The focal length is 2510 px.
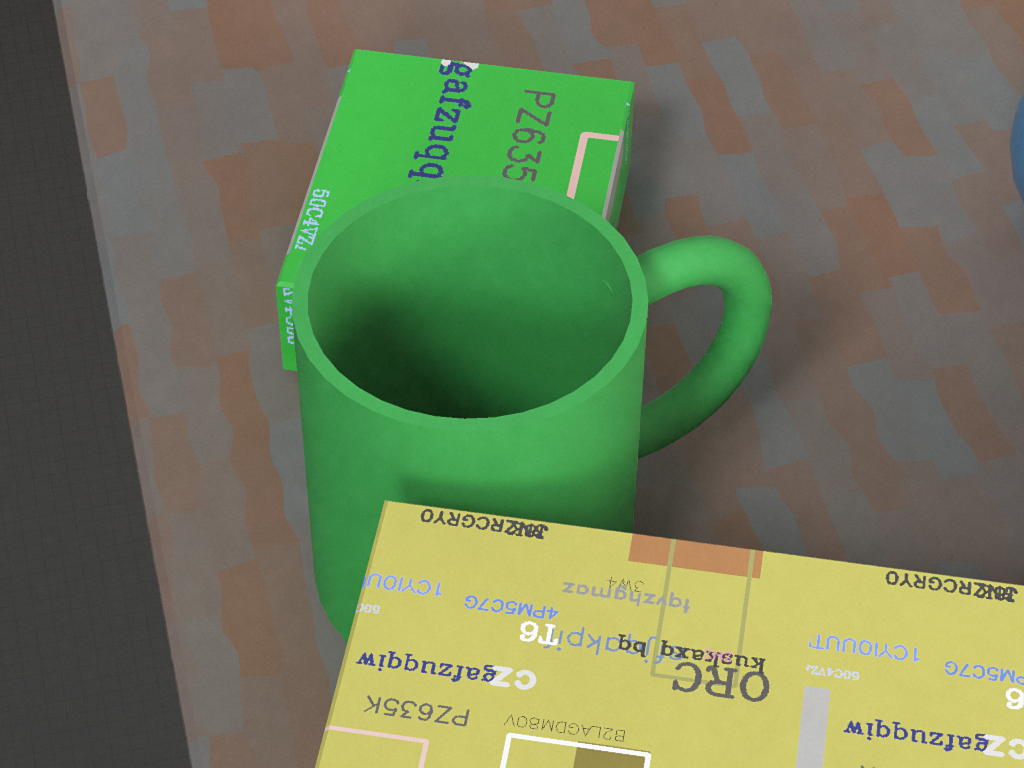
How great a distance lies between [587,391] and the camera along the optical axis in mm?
461

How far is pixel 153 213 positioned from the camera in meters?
0.608

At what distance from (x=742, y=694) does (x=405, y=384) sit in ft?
0.448

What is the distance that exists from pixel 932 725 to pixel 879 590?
2.9 centimetres

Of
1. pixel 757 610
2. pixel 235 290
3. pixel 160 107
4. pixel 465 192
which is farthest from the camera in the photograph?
pixel 160 107

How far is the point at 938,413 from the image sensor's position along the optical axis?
22.26 inches

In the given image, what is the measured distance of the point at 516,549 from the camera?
1.465ft

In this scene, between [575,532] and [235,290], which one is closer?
[575,532]

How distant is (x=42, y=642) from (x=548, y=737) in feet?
4.092

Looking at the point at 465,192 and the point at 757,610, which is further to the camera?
the point at 465,192

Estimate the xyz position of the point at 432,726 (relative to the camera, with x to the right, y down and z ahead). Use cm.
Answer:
(-1.3, 5.7, 42.1)

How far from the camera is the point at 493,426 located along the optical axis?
45.5 cm

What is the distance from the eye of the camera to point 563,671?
1.406ft

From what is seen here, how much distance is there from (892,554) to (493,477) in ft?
0.375

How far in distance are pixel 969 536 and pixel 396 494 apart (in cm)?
14.0

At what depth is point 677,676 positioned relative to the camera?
0.428m

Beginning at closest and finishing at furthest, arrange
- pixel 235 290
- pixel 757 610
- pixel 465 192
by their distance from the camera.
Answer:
pixel 757 610
pixel 465 192
pixel 235 290

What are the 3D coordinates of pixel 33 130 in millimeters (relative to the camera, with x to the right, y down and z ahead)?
(-372, -197, 1954)

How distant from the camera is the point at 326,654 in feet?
1.705

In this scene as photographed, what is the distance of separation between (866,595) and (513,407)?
12.5cm

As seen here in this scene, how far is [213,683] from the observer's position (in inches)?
20.25

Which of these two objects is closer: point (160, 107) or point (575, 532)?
point (575, 532)

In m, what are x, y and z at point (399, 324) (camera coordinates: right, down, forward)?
(-0.023, -0.012, 0.521)
